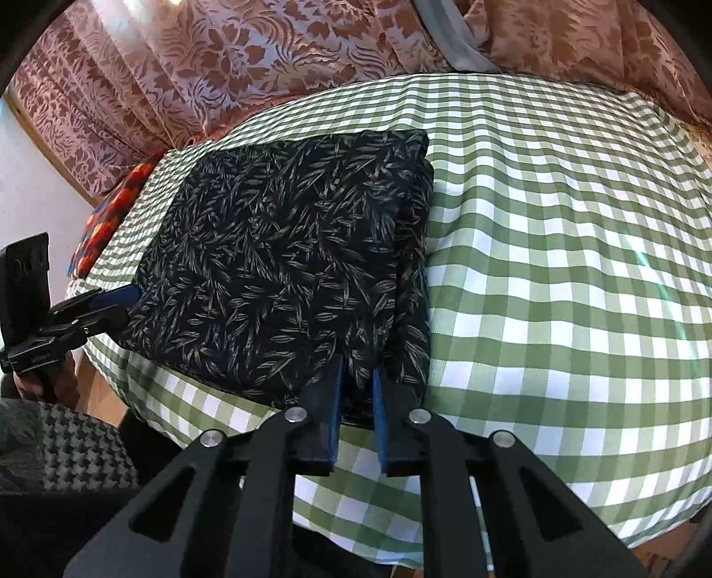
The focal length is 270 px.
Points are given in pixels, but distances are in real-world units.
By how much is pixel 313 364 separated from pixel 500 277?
119mm

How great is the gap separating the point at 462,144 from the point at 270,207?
18.7 cm

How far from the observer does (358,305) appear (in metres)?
0.13

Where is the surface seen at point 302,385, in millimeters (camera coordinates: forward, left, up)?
(120, 24, -41)

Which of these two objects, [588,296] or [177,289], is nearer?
[588,296]

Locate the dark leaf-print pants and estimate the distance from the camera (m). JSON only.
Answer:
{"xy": [284, 266], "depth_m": 0.149}

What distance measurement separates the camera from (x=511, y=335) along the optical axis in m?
0.13

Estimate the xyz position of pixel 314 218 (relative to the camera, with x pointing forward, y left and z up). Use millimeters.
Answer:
(160, 24, 48)

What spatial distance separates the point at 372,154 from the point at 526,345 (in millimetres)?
157

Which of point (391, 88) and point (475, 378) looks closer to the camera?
point (475, 378)

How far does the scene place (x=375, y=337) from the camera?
0.12 metres

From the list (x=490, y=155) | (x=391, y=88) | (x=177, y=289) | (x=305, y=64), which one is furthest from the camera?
(x=305, y=64)

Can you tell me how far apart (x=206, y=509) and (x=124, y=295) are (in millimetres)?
228

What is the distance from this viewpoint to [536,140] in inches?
7.74

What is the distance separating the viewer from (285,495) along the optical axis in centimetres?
5.0

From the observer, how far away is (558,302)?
0.419 feet

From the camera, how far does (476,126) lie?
8.85 inches

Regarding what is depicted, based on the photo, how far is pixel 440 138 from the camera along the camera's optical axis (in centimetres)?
23.1

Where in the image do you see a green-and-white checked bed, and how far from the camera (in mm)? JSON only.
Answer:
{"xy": [556, 248], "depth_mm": 145}
